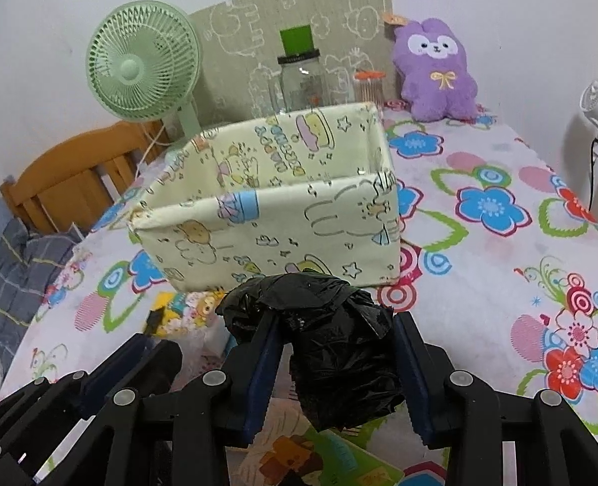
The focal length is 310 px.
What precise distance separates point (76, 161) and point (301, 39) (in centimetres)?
74.2

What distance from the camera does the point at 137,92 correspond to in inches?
15.86

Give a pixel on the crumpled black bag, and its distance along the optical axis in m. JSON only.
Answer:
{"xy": [334, 339], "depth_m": 0.106}

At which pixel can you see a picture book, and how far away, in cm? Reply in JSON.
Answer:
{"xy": [330, 474], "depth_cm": 11.6}

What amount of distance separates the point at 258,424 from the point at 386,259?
0.157m

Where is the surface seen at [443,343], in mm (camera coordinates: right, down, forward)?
(94, 67, 179)

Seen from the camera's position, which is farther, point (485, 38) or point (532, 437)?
point (485, 38)

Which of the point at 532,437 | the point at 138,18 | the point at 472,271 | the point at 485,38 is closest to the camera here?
the point at 532,437

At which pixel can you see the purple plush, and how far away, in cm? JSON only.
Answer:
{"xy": [434, 68], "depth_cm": 41.2}

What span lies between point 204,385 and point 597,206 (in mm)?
1119

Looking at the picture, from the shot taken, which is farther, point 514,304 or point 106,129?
point 106,129

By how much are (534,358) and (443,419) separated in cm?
14.9

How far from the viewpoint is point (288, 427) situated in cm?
13.8

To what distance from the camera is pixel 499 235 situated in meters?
0.234

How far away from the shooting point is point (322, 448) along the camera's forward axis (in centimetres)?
12.6

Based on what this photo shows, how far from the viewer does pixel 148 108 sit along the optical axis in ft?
1.425

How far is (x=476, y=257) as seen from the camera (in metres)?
0.224

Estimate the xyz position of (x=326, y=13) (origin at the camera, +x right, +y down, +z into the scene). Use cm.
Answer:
(3.9, -44.4, 47.7)

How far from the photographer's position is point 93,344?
25.4cm

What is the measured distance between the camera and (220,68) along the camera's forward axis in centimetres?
57.6
